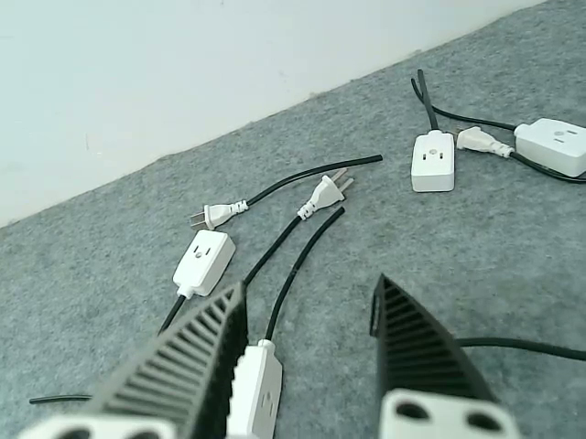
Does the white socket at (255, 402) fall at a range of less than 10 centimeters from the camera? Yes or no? no
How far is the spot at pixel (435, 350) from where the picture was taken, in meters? The depth is 0.093 meters.
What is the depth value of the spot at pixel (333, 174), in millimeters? Maybe 368 millimeters.
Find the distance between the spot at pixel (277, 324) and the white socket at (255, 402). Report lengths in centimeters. Somewhere around 6.7 centimeters.
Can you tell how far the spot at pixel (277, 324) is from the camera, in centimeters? The spot at pixel (277, 324) sits about 27.8 centimeters away.
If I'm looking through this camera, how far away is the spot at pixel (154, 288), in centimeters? About 33.8 centimeters from the camera.
